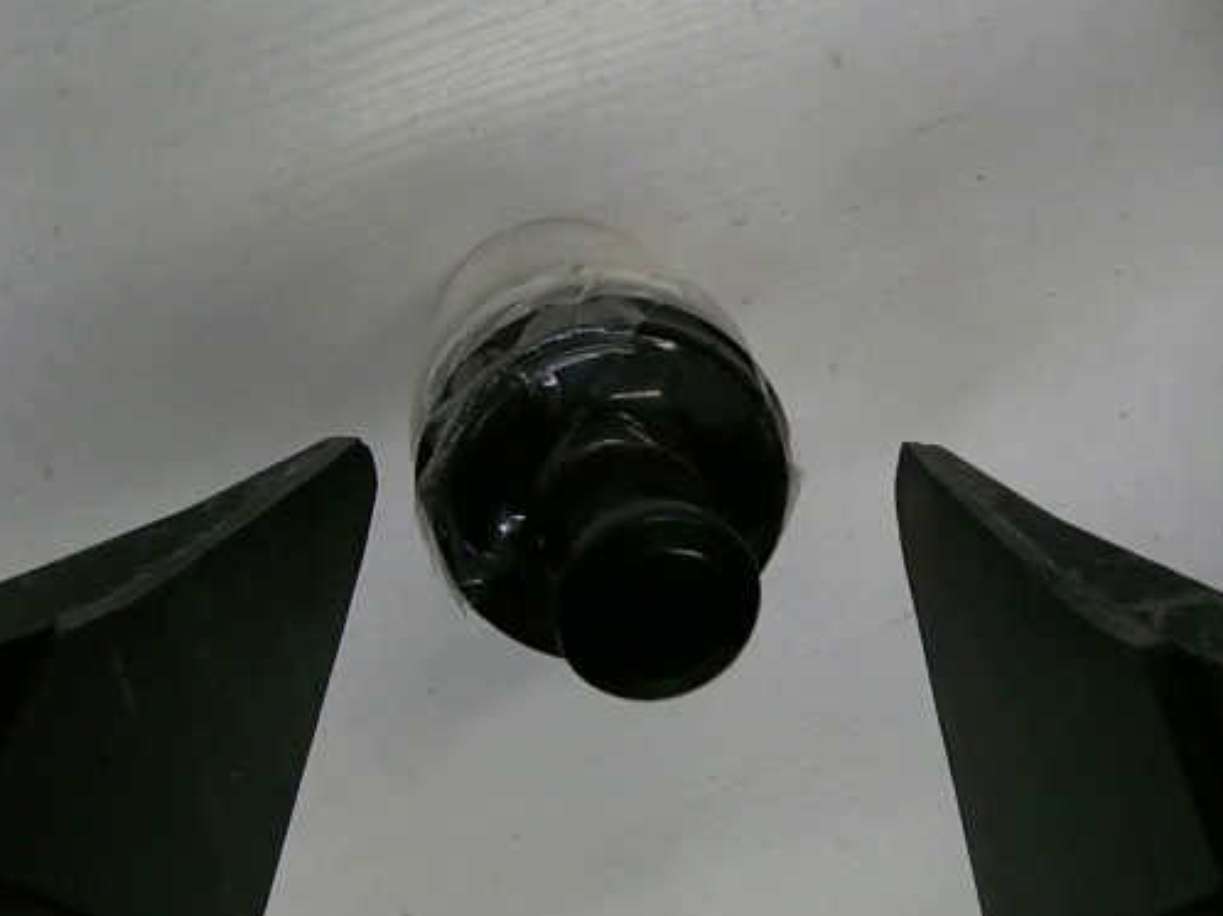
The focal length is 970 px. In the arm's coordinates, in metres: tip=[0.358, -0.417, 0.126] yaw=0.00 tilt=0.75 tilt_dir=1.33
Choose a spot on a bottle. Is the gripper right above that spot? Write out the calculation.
Bottle: pixel (602, 453)
Going straight down, the gripper lands at: (629, 461)
Gap right in the picture ≈ -0.006 m
Gap up in the picture ≈ 0.006 m
Picture right, in the arm's axes = (cos(yaw), sin(yaw)) = (cos(0.00), sin(0.00)) = (1.000, 0.000)
Picture up, in the arm's axes = (-sin(yaw), cos(yaw)) = (0.000, 1.000)
Move = gap right × picture right + gap up × picture up = -0.006 × (1.000, 0.000) + 0.006 × (0.000, 1.000) = (-0.006, 0.006) m
Target = tip + move = (0.358, -0.417) + (-0.006, 0.006) = (0.352, -0.411) m
Length of the move = √((-0.006)² + 0.006²) = 0.008 m
Lined up (within 0.02 m)? 0.008 < 0.02, so yes
